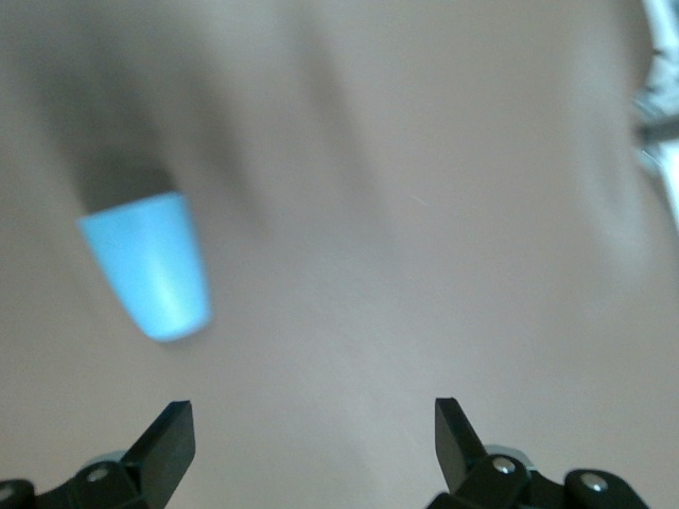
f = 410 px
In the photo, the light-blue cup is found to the left of the gripper.
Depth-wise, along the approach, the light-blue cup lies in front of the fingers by 147 millimetres.
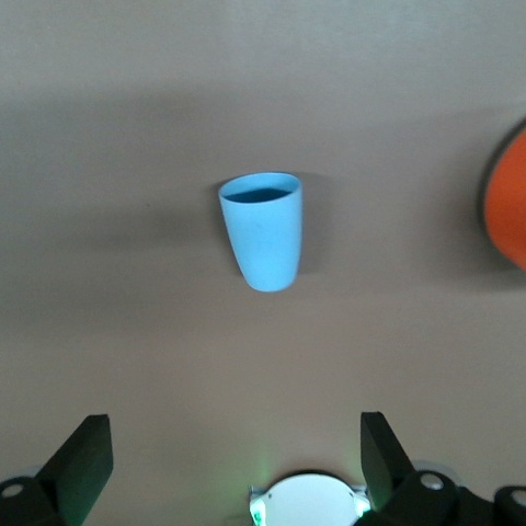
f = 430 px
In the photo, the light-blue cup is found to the right of the gripper.
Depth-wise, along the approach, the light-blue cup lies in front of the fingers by 247 millimetres.
